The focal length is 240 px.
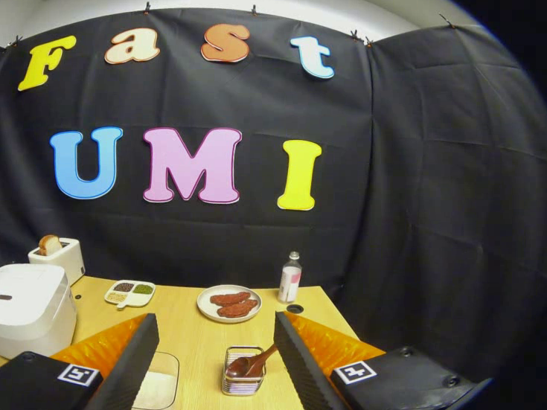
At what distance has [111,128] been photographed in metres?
0.68

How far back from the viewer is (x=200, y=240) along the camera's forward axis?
2.742 ft

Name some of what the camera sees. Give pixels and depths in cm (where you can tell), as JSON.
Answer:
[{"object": "wire chopstick holder", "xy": [243, 380]}, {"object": "white rice cooker", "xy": [20, 308]}, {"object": "yellow table", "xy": [191, 355], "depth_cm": 42.0}]

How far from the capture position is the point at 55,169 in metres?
0.61

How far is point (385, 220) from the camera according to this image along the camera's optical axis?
0.92 m

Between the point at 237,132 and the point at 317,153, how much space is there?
1.085 feet

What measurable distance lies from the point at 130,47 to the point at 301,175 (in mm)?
936

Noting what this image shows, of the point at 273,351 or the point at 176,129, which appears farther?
the point at 176,129

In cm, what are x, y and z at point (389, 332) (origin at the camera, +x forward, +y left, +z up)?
(75.1, -51.7, -55.7)

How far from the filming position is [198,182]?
80.8 centimetres

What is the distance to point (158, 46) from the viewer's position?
0.67m

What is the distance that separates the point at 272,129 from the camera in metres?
0.87

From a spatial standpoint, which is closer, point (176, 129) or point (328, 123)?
point (176, 129)

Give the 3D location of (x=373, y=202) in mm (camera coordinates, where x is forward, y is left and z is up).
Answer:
(978, -446, 14)

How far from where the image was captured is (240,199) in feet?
2.82

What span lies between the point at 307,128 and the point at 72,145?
931mm

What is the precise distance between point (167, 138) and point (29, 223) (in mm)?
713
